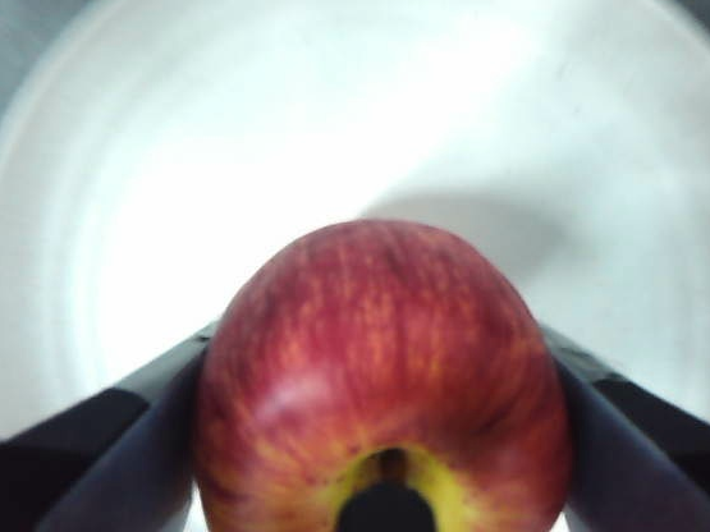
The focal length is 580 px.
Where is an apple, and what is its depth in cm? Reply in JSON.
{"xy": [376, 356], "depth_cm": 8.4}
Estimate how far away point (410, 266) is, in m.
0.094
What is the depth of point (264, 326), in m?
0.091
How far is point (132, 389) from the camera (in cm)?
9.5
